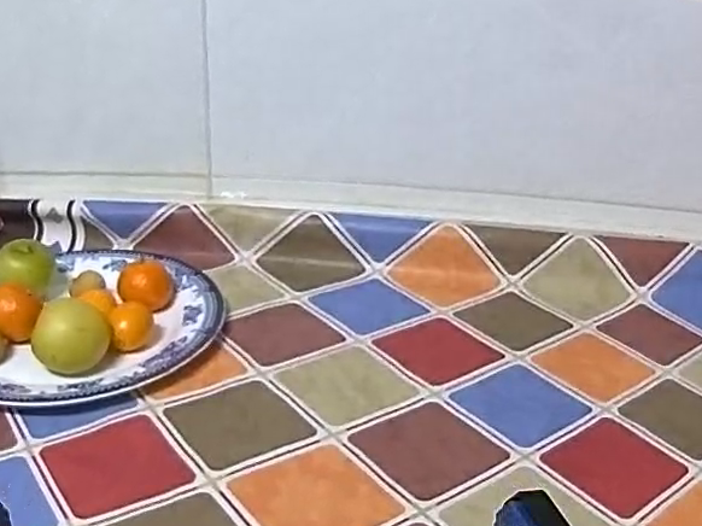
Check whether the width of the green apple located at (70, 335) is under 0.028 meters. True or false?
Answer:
False.
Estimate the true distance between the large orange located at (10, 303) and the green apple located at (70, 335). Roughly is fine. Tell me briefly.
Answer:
That's roughly 0.07 meters.
